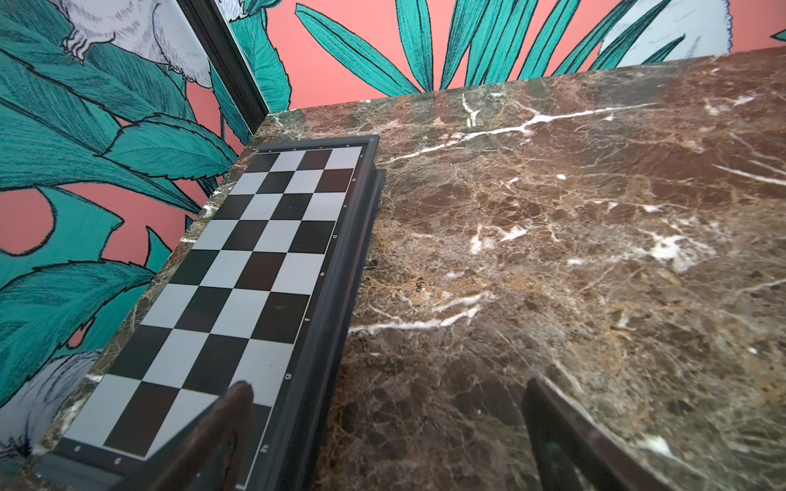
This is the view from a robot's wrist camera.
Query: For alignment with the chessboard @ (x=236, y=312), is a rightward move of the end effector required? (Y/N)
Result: N
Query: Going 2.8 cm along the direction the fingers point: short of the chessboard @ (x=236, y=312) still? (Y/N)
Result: Y
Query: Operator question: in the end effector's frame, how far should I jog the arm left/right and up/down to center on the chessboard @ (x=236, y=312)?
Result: left: 8.7 cm; down: 2.4 cm
